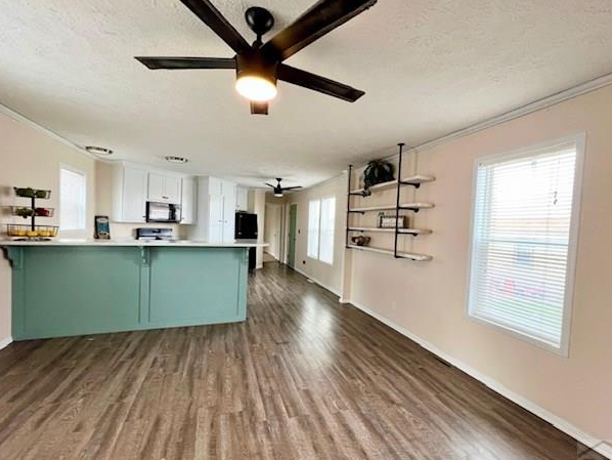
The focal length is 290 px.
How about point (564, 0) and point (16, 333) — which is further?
point (16, 333)

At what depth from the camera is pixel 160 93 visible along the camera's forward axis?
2.40 m

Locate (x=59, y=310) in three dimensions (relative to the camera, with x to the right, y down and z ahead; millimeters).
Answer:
(-2772, 916, 3368)

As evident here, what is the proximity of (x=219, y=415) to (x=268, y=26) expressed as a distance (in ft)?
8.04

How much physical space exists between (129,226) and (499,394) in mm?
6234

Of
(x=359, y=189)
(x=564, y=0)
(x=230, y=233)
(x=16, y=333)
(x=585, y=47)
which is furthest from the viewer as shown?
(x=230, y=233)

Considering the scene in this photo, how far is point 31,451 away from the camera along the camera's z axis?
67.8 inches

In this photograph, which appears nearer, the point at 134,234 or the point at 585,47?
the point at 585,47

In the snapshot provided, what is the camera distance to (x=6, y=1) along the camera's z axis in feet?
4.79

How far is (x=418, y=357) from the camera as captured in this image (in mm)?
3122

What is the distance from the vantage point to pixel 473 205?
2817 mm

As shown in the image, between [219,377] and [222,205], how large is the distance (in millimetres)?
4673

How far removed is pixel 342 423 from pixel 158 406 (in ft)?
4.44

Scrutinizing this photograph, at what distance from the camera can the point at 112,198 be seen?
17.6 feet

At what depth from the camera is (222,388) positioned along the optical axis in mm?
2413

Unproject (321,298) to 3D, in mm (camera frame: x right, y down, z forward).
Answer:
(307, 1309, 5538)

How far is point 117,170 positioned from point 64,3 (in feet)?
14.8

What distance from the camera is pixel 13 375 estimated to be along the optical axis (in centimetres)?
251

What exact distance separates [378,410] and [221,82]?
270 centimetres

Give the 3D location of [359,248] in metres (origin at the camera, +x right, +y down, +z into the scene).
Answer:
(0.87, 0.30, 4.71)

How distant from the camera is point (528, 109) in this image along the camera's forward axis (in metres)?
2.30

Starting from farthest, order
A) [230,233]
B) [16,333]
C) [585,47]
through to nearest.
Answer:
[230,233]
[16,333]
[585,47]

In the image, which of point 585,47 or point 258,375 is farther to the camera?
point 258,375
